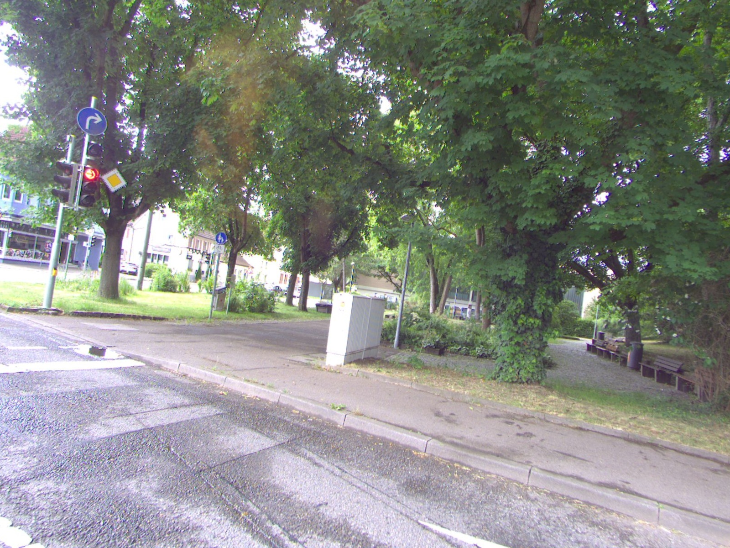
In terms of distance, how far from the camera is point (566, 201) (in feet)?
26.9

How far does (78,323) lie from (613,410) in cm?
1091

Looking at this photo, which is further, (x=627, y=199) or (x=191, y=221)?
(x=191, y=221)

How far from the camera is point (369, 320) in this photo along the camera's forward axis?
943cm

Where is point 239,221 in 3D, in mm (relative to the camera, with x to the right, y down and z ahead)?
(-8720, -3479, 31695)

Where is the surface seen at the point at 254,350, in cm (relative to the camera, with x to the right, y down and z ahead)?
(-236, 158, 961)

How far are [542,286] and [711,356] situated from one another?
2.78 m

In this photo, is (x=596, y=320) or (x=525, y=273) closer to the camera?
(x=525, y=273)

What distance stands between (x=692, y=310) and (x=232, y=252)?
2799cm

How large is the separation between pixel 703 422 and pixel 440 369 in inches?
183

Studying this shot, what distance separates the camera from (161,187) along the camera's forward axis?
1517cm

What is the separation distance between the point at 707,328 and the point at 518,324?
326 centimetres

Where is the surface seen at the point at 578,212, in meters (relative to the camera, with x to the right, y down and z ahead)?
(3.92, -1.09, 8.22)

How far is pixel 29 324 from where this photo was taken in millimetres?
8992

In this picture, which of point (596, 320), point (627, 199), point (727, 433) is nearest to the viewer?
point (627, 199)

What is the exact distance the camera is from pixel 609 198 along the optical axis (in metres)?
6.43

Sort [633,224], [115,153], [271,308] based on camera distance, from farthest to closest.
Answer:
[271,308] → [115,153] → [633,224]

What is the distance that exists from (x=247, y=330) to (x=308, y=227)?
14.8m

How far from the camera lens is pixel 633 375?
15722 mm

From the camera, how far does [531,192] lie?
6.09 m

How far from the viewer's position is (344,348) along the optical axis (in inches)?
328

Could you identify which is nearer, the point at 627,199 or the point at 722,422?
the point at 627,199

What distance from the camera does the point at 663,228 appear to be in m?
6.26
